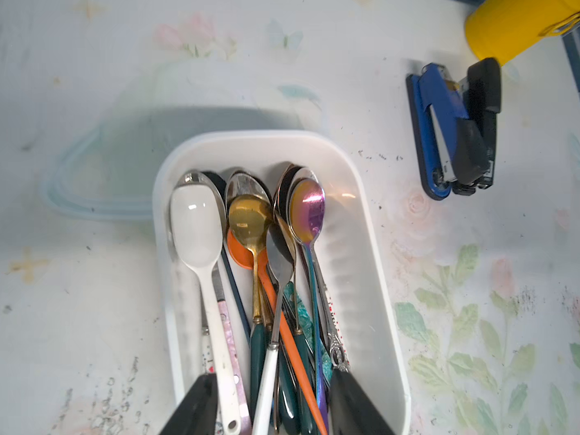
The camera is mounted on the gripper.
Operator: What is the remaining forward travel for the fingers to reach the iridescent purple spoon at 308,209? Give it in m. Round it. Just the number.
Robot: 0.17
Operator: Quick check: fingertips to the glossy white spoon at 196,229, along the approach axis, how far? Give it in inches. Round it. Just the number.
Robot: 5
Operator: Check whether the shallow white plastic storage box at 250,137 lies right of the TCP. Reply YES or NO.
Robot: NO.
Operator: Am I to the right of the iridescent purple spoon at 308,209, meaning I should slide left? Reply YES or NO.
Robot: NO.
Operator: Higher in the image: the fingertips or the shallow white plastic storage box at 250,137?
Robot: The shallow white plastic storage box at 250,137.
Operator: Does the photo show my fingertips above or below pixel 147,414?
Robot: Above.
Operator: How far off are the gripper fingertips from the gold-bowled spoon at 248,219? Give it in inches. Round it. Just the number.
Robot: 6
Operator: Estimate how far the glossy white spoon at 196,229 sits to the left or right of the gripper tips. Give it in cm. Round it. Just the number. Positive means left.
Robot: 6
